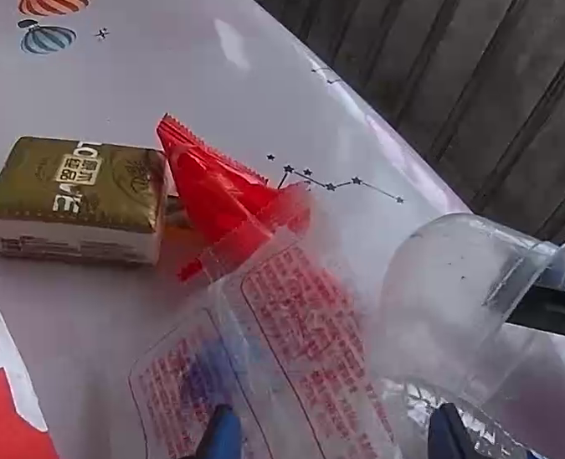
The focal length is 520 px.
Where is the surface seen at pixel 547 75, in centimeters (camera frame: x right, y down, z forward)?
(46.2, -28.9, 80.7)

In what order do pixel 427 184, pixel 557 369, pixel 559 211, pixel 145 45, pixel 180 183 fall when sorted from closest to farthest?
pixel 180 183
pixel 557 369
pixel 427 184
pixel 145 45
pixel 559 211

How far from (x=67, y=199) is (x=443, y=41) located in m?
0.963

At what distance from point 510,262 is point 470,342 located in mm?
31

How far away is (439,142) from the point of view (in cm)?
101.5

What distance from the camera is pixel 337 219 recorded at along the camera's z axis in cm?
25.1

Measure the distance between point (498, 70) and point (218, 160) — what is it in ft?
2.811

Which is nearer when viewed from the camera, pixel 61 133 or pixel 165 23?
pixel 61 133

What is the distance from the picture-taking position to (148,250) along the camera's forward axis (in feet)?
0.642

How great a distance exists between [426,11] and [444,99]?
196mm

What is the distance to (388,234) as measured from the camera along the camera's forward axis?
0.253m

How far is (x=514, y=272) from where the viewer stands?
159 mm

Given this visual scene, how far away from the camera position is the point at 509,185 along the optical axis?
95.0 cm

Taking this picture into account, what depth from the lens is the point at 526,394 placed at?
0.205m

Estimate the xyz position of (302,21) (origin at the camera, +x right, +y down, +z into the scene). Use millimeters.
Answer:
(47, -589, 1370)

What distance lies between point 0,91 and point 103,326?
17.7 cm

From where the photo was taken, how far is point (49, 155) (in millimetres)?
199

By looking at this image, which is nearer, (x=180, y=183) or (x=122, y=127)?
(x=180, y=183)

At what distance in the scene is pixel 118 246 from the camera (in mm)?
192

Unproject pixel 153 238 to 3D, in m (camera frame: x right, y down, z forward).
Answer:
(-0.049, 0.003, 0.192)

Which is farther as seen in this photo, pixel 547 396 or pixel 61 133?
pixel 61 133

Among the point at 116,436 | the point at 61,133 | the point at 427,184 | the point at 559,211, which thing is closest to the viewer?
the point at 116,436

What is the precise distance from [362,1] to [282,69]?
0.935 metres
